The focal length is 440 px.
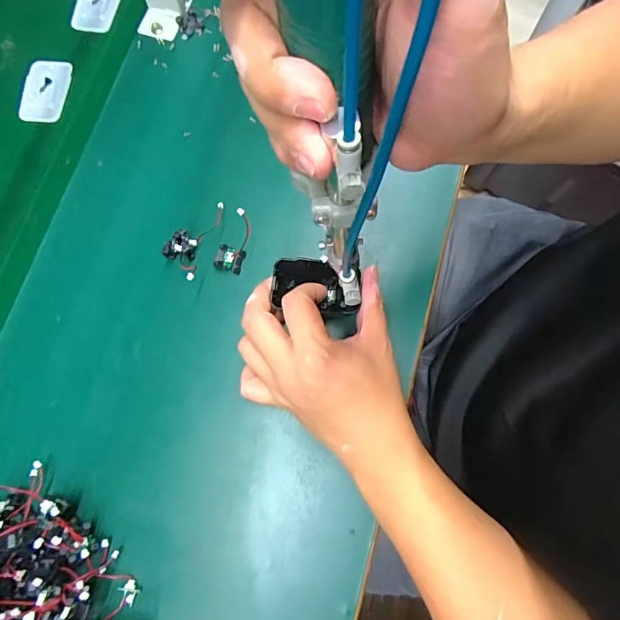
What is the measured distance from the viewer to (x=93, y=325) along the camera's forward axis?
0.374 meters

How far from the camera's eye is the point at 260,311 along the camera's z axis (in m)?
0.327

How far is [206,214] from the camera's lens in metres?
0.394

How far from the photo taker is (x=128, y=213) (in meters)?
0.401

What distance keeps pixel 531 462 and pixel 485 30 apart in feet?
0.864

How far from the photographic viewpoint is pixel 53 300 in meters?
0.380

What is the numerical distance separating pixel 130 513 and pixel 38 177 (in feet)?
1.037

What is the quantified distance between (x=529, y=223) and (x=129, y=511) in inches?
19.12

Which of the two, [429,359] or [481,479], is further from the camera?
[429,359]

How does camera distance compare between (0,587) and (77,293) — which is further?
(77,293)

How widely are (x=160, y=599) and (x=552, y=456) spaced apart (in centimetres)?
29.9

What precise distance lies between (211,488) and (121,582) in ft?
0.301

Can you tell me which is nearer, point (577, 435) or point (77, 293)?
point (577, 435)

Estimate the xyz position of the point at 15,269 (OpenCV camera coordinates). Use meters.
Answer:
(-0.261, -0.036, 0.394)

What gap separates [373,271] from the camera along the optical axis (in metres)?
0.348

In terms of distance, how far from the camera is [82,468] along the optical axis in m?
0.349

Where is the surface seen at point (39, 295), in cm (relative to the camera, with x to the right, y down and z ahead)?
(-23.2, -1.2, 38.2)

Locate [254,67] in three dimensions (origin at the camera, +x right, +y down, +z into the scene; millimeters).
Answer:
(-20, -87, 159)

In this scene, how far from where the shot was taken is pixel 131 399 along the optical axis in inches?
14.12

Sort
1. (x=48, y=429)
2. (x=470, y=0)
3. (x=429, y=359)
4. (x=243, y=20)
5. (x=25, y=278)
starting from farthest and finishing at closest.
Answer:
1. (x=429, y=359)
2. (x=25, y=278)
3. (x=48, y=429)
4. (x=243, y=20)
5. (x=470, y=0)

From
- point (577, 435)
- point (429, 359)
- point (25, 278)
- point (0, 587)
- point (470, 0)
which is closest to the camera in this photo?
point (470, 0)

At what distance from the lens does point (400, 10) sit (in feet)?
0.488

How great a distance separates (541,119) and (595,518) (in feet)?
0.657
